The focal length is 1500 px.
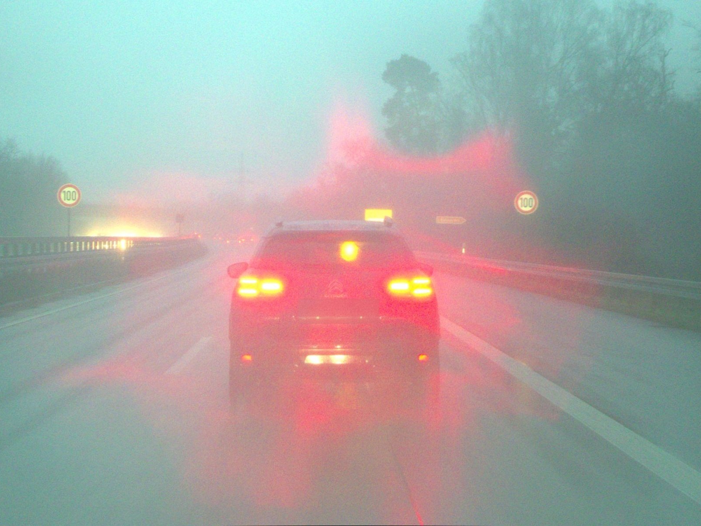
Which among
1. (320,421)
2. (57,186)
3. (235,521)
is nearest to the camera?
(235,521)

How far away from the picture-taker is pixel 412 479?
37.9ft

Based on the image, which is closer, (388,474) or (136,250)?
(388,474)

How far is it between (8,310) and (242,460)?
121ft

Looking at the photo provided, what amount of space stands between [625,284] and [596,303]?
1.10 metres

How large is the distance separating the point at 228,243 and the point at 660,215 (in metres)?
37.4

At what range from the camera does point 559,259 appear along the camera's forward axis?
47.8 metres

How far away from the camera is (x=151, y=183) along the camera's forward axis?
1880 inches

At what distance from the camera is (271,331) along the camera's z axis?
1153cm

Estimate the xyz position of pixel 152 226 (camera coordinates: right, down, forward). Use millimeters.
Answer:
(-6325, -1142, 47853)

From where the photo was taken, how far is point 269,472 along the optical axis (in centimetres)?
1152

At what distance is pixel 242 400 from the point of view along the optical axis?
37.9 feet

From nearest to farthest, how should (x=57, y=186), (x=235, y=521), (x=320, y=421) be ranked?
(x=235, y=521) → (x=320, y=421) → (x=57, y=186)

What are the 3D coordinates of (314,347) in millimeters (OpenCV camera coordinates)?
(-278, 643, 11481)

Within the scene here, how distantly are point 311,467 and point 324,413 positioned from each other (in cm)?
42

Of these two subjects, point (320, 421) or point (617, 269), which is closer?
point (320, 421)

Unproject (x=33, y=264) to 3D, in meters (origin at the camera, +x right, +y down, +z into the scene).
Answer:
(-9.99, 0.06, 47.23)

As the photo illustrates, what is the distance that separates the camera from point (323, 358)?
454 inches

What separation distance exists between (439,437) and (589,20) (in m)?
37.4

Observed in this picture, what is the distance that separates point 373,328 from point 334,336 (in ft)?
0.98

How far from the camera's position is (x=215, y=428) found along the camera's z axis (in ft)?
38.2

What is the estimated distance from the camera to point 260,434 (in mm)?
11587

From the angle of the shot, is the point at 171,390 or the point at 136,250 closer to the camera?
the point at 171,390
